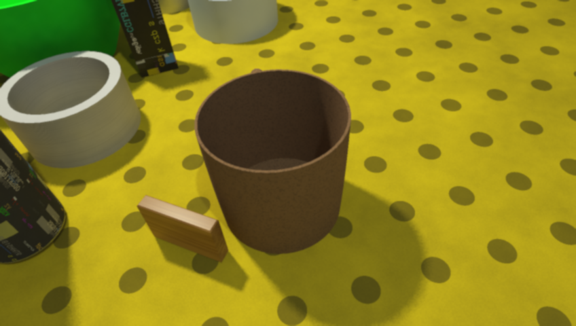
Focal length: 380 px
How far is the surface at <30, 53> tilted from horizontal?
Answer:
approximately 67°
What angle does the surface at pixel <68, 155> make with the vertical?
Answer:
approximately 0°
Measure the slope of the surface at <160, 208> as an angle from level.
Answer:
approximately 1°
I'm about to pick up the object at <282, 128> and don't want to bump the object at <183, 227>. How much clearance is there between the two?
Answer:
approximately 0.3 in
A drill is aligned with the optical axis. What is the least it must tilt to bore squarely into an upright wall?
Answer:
approximately 47°
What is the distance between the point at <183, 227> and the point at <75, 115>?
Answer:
approximately 5.0 in
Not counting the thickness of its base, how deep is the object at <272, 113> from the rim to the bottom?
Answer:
approximately 3.1 in
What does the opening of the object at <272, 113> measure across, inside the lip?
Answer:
approximately 3.3 in
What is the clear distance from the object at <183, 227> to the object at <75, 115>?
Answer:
approximately 3.6 in
